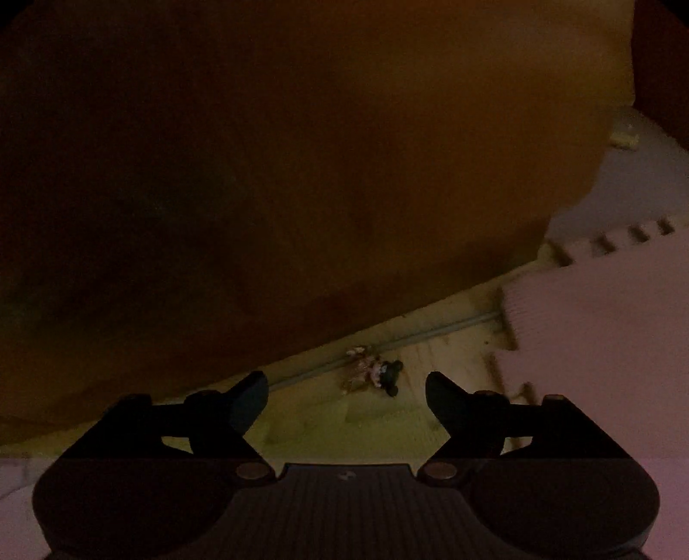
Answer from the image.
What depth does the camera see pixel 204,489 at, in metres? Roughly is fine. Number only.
0.05

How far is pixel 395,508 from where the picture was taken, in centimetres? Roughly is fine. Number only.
5

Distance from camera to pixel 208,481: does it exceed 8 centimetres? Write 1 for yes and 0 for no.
0

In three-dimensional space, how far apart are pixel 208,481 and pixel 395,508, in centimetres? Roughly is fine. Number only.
3

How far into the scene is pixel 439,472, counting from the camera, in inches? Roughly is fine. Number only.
2

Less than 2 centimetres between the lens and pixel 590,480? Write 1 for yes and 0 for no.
0

